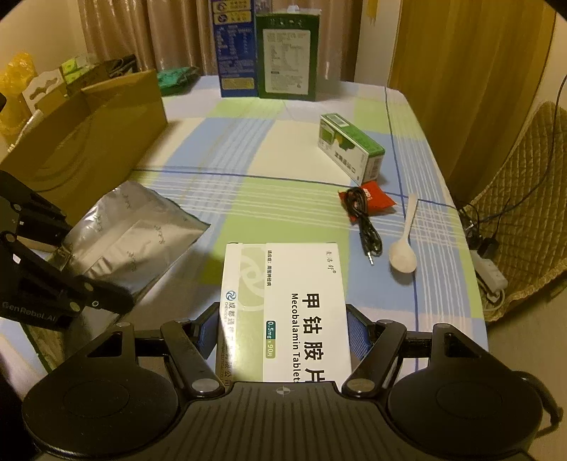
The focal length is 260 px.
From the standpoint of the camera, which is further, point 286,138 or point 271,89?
point 271,89

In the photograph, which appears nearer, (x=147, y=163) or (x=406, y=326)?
(x=406, y=326)

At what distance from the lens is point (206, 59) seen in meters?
1.246

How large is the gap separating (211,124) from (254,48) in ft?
0.639

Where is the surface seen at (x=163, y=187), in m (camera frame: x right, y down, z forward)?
(-0.176, -0.086, 0.359)

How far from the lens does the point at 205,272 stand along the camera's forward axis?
27.4 centimetres

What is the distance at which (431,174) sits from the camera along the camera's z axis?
374 mm

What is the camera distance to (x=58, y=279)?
0.108m

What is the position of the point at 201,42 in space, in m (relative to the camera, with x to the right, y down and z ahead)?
(-0.471, -1.179, 1.154)

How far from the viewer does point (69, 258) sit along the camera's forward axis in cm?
14.4

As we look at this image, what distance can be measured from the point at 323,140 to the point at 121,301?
0.352m

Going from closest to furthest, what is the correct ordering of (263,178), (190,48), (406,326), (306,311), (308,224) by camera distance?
(306,311) < (406,326) < (308,224) < (263,178) < (190,48)

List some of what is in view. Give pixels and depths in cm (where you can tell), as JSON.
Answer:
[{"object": "brown cardboard box", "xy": [88, 142], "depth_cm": 26.5}, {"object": "coiled black audio cable", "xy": [365, 223]}]

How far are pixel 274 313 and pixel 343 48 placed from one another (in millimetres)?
1508

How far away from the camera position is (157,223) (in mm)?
194

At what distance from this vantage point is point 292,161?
388 mm

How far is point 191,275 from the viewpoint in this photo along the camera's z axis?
27.1 centimetres

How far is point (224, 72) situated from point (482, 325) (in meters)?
0.650
